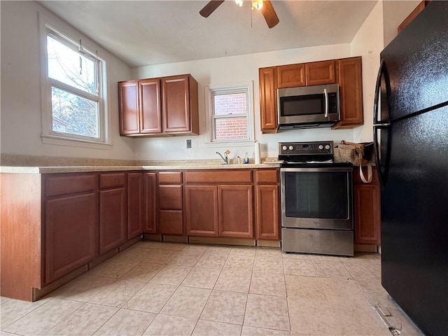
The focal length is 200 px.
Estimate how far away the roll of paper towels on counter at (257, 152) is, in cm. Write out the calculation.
Edges: (257, 140), (257, 164)
Physical size ~ 31.9 cm
Apparent size = 164 - 140 = 24 px
Distance = focal length * physical size / apparent size = 200 * 31.9 / 24 = 265.8 cm
